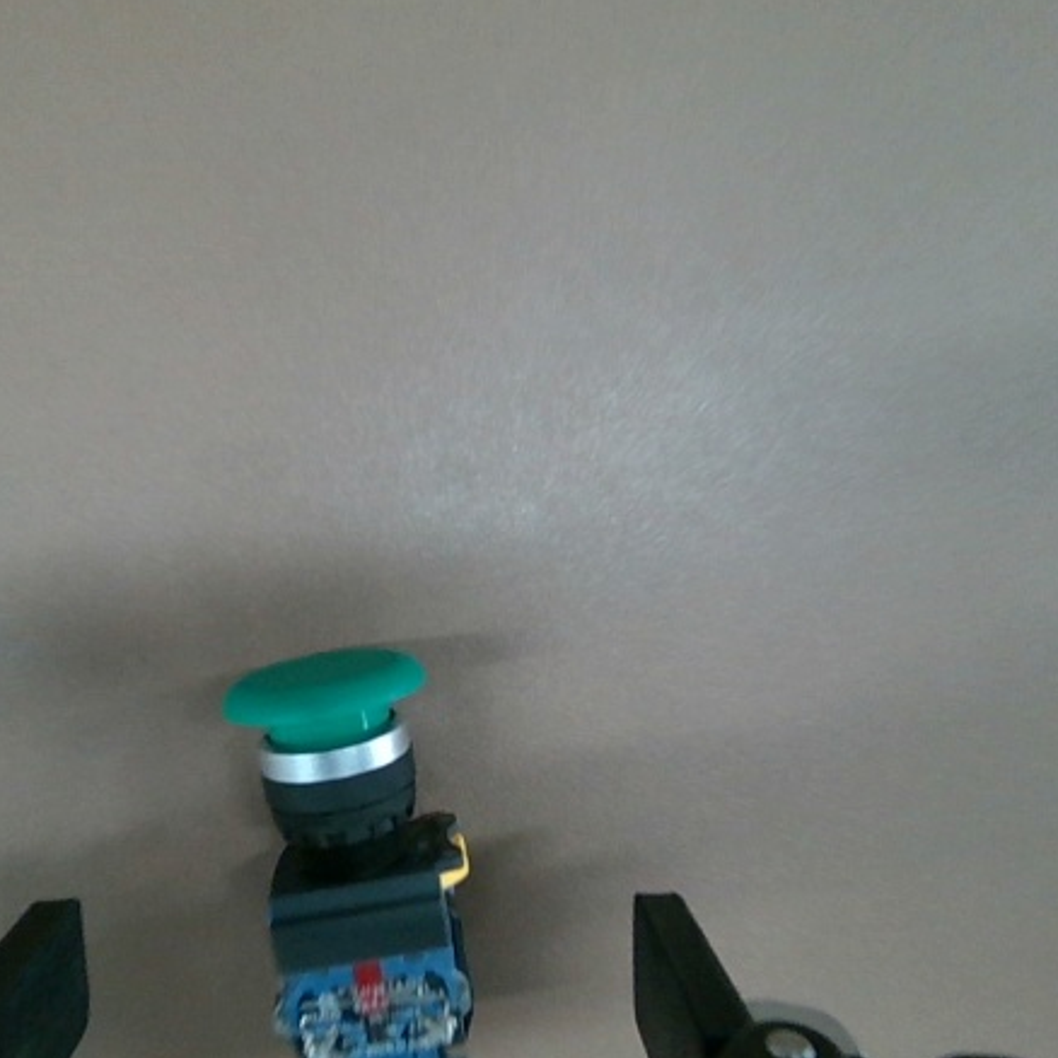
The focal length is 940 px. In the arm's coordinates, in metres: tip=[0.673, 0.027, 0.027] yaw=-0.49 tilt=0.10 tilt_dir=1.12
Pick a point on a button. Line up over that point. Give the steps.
Button: at (358, 909)
Where the gripper would land: (359, 914)
Gap right in the image ≈ 0.000 m
Gap up in the image ≈ 0.001 m
Image right, in the arm's axes = (cos(yaw), sin(yaw)) = (cos(-0.49), sin(-0.49)) = (0.882, -0.471)
Image up, in the arm's axes = (-sin(yaw), cos(yaw)) = (0.471, 0.882)
Move = gap right * image right + gap up * image up = 0.000 * (0.882, -0.471) + 0.001 * (0.471, 0.882) = (0.000, 0.001) m
Goal = tip + move = (0.673, 0.027) + (0.000, 0.001) = (0.673, 0.028) m
Distance to move = sqrt(0.000^2 + 0.001^2) = 0.001 m
Lined up already (within 0.02 m)? 0.001 < 0.02, so yes
